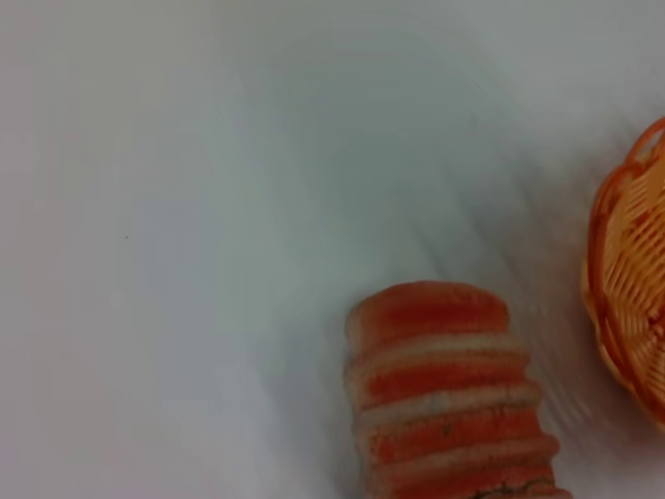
The distance between the lens and the bread at (447, 406) is 0.177 m.
Relative to the camera, the point at (441, 295) sits at a depth of 0.193 m.
Relative to the camera, the point at (446, 377) sits at a depth of 0.180 m.
Of the point at (453, 21) and the point at (94, 103), nearest the camera position is the point at (94, 103).
